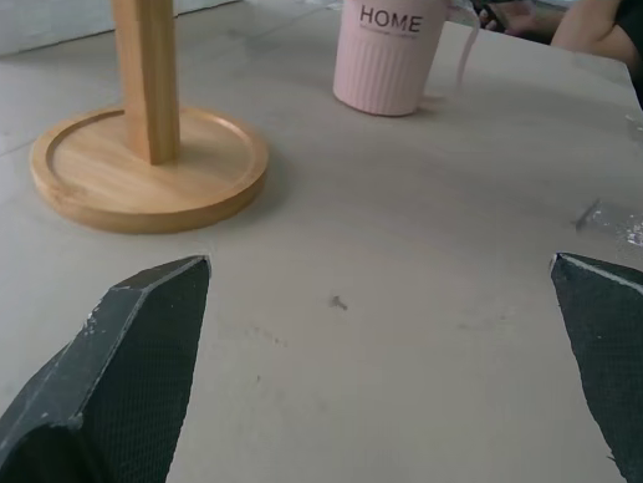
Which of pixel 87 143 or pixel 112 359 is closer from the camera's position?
pixel 112 359

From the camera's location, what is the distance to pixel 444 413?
18.1 cm

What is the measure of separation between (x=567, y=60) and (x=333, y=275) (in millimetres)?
584

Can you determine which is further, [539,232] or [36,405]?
[539,232]

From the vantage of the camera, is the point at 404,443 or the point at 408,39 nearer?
the point at 404,443

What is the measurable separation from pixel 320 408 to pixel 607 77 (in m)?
0.605

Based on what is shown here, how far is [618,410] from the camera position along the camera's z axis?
77 millimetres

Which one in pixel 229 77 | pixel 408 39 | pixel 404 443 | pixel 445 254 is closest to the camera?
pixel 404 443

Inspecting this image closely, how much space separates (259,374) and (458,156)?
234 millimetres

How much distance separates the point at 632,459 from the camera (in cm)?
7.4

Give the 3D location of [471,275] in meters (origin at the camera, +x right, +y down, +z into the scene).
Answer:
(0.076, 0.017, 0.246)

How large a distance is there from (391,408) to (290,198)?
139 mm

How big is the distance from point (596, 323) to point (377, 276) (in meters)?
0.152

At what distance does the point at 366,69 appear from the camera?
1.209 ft

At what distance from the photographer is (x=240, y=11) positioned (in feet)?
1.882

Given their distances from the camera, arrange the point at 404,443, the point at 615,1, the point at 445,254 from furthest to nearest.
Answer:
the point at 615,1, the point at 445,254, the point at 404,443

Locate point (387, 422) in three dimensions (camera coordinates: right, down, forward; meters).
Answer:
(0.024, 0.065, 0.175)

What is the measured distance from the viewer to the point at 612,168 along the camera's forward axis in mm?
371

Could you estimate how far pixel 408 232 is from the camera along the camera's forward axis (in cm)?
26.9

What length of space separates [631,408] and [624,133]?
44.5cm

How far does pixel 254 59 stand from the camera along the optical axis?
1.479 ft

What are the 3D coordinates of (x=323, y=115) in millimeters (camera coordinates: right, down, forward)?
(2, -97, 375)

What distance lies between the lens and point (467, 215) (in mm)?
290
